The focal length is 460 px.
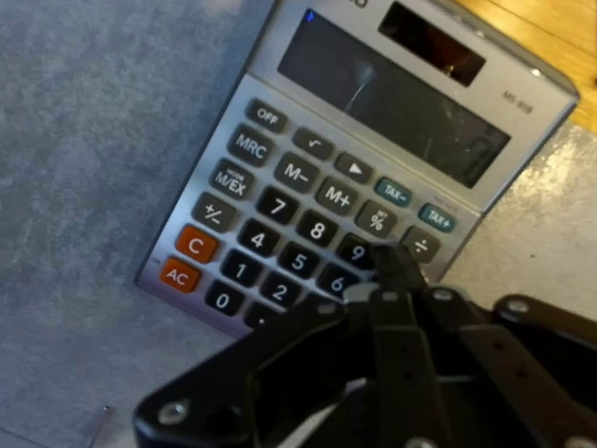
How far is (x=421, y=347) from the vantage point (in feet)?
0.316

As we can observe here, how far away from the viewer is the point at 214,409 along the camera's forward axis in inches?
3.40

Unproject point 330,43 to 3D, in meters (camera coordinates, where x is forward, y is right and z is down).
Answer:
(0.156, 0.011, -0.061)

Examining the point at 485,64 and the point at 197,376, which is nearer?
the point at 197,376

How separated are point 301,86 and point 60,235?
0.374 ft

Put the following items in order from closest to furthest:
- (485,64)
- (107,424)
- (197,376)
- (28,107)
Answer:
(197,376) → (485,64) → (28,107) → (107,424)

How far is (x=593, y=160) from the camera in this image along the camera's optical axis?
0.182 metres

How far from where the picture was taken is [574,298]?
193 millimetres

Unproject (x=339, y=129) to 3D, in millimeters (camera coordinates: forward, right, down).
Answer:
(164, 15, -34)

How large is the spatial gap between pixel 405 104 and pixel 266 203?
0.061 meters

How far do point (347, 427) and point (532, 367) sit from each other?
3.9cm

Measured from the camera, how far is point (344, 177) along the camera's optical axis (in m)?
0.169

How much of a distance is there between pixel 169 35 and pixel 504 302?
147 mm

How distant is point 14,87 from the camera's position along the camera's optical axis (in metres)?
0.176

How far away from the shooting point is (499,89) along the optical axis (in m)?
0.155

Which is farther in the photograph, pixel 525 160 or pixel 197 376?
pixel 525 160

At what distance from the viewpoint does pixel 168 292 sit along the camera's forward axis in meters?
0.181

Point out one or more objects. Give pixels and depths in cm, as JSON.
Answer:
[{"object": "calculator", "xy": [313, 146], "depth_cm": 16.5}]
